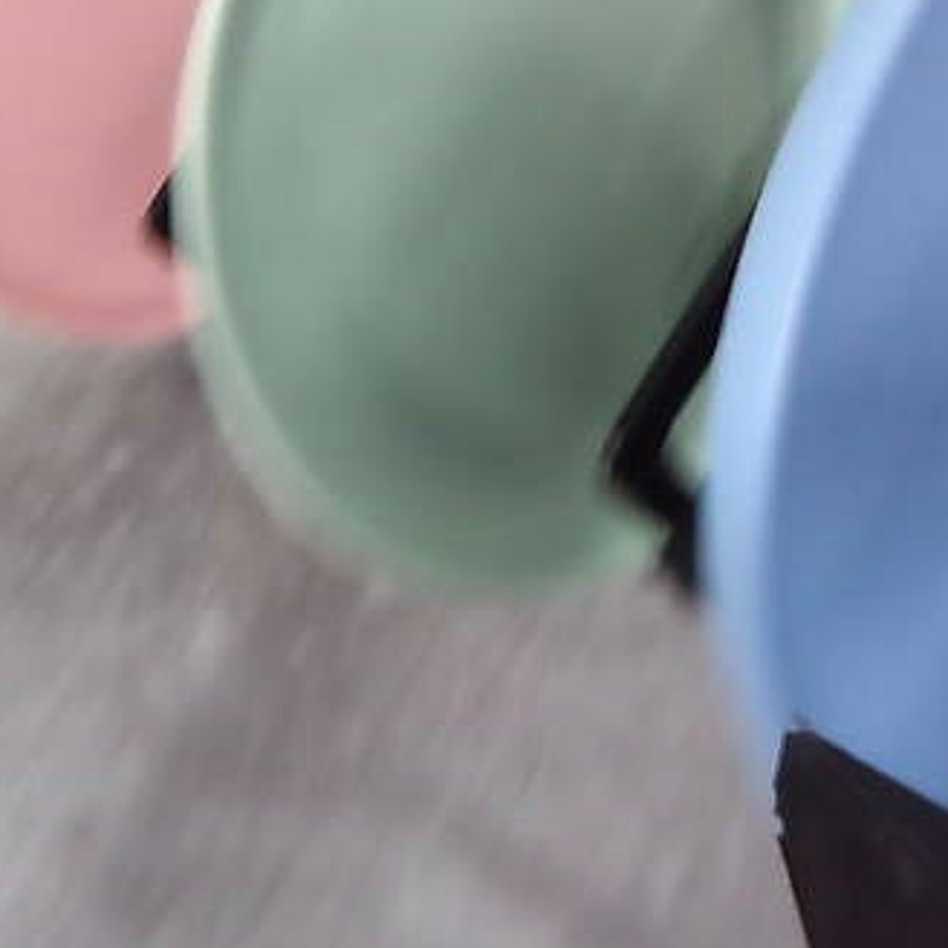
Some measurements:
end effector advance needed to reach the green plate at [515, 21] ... 20.5 centimetres
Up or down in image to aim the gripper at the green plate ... up
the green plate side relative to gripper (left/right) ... right
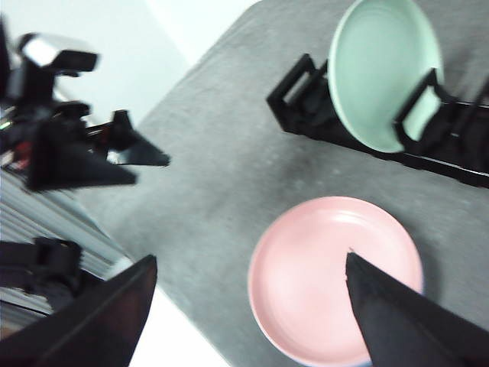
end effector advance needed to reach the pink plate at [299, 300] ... 23.7 centimetres
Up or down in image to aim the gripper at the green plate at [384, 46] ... up
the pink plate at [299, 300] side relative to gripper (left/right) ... right
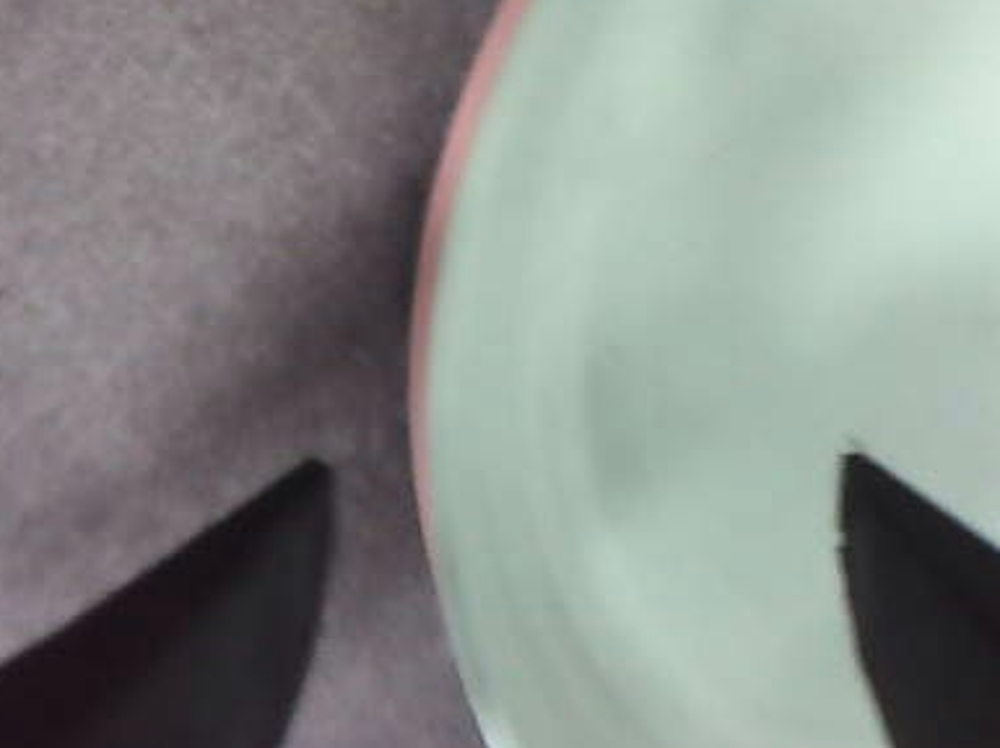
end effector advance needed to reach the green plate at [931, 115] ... 8.2 centimetres
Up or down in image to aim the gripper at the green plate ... up
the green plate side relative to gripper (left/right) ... right
